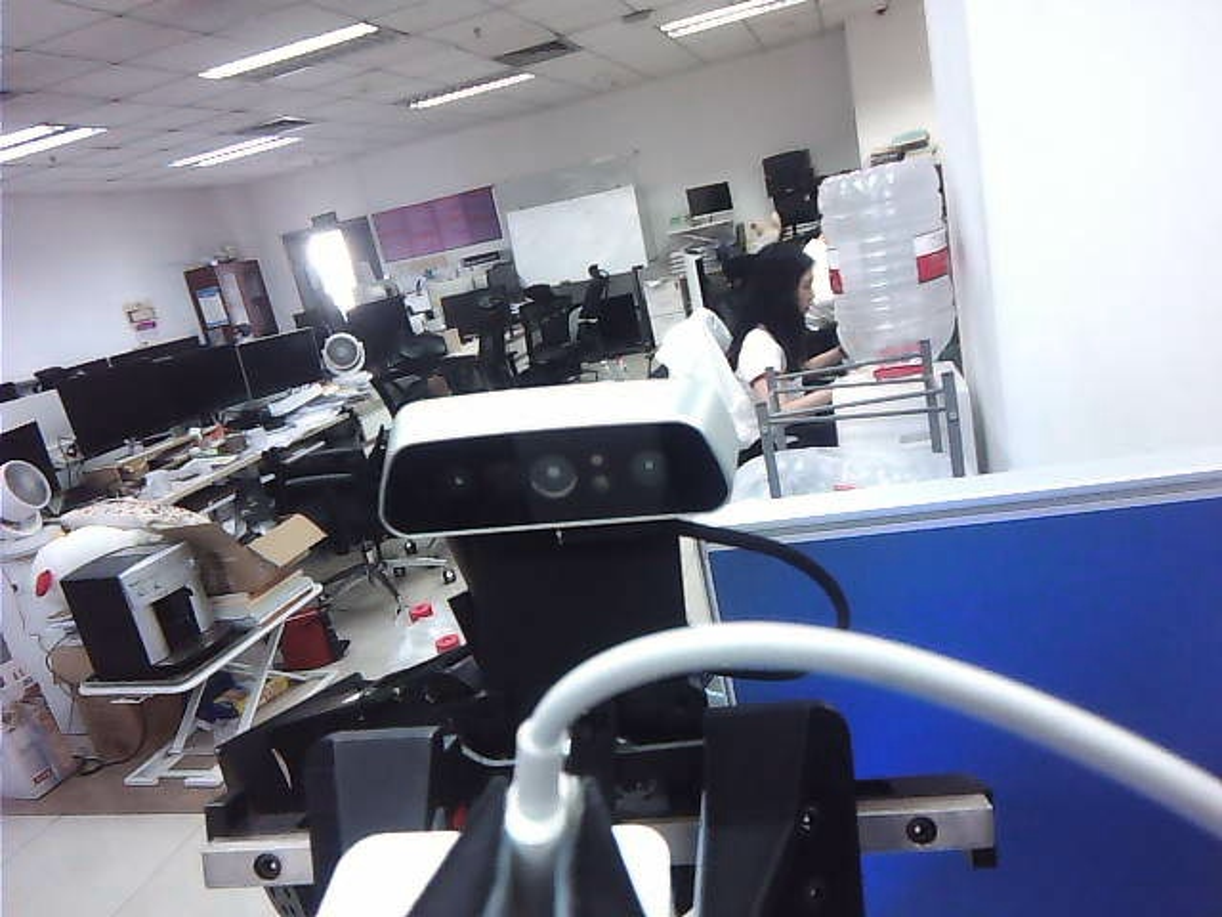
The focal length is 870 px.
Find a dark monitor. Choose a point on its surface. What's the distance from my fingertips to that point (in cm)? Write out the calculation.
Where the fingertips would meet: pixel (540, 793), depth: about 9.6 cm
Dark monitor: pixel (281, 362), depth: about 417.8 cm
Ahead = object depth - fingertip depth = 417.8 - 9.6 = 408.2 cm
Right of the fingertips: about -162.4 cm
Down from the fingertips: about -48.6 cm
Distance = sqrt(ahead^2 + right^2 + down^2) = sqrt(408.2^2 + (-162.4)^2 + (-48.6)^2) = 442.0 cm
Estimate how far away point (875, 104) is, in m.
5.73
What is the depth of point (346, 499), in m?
3.46
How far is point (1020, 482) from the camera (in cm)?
55.0
